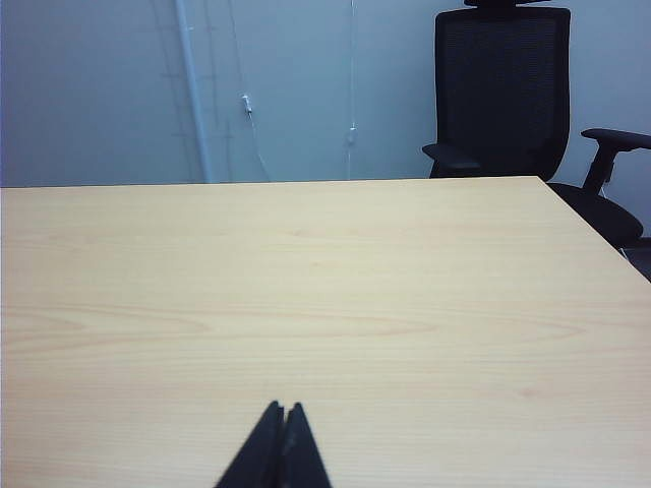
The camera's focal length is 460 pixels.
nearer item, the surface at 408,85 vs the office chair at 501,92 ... The office chair at 501,92.
